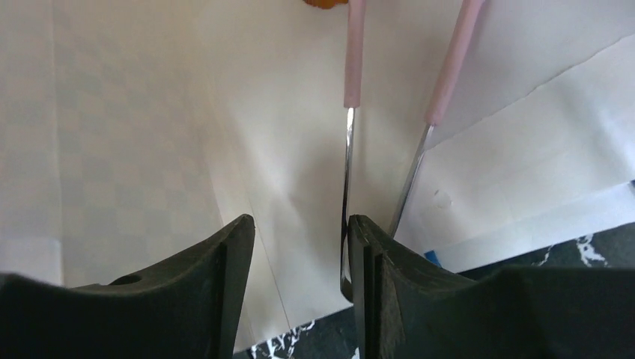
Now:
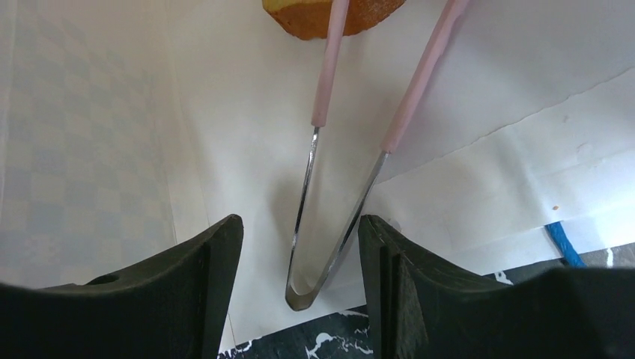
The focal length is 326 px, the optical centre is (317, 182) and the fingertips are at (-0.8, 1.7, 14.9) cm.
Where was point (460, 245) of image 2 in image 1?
[523, 213]
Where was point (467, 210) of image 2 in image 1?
[529, 172]
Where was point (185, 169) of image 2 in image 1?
[225, 159]
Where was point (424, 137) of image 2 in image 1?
[471, 94]
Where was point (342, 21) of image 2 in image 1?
out of view
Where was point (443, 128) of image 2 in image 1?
[496, 79]
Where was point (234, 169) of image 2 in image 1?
[271, 153]
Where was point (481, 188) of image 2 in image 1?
[543, 146]
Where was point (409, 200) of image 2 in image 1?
[459, 167]
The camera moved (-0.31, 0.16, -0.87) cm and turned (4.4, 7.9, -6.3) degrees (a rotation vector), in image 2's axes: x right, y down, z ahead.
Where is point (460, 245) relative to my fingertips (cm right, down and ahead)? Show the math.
Match in image 1: (523, 213)
Lens distortion: small
Without the rotation = (523, 213) rotated by (-4.4, -7.9, 6.3) degrees = (461, 254)
Parallax in y = 254 - 245 = 9 px, too small to triangulate
Depth by eye: about 13.3 cm
Right of the camera = (x - centre x) * depth / focal length = (460 - 317) * 13.3 / 326 = 5.8 cm
Down from the camera = (y - centre y) * depth / focal length = (245 - 182) * 13.3 / 326 = 2.6 cm
From the fingertips = (right, down, depth) - fingertips = (5.8, 2.6, 13.3) - (-0.8, 1.7, 14.9) = (6.6, 0.9, -1.6) cm
If I closed now, would that point be between the fingertips? no
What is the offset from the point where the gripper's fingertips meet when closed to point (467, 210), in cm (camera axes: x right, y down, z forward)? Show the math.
Match in image 1: (529, 172)
Lens distortion: small
Without the rotation = (529, 172) rotated by (-4.4, -7.9, 6.3) degrees = (469, 216)
Parallax in y = 216 - 210 = 6 px, too small to triangulate
Depth by eye: about 13.2 cm
Right of the camera = (x - centre x) * depth / focal length = (467 - 317) * 13.2 / 326 = 6.1 cm
Down from the camera = (y - centre y) * depth / focal length = (210 - 182) * 13.2 / 326 = 1.1 cm
From the fingertips = (right, down, depth) - fingertips = (6.1, 1.1, 13.2) - (-0.8, 1.7, 14.9) = (6.9, -0.6, -1.7) cm
If I closed now, would that point be between the fingertips? no
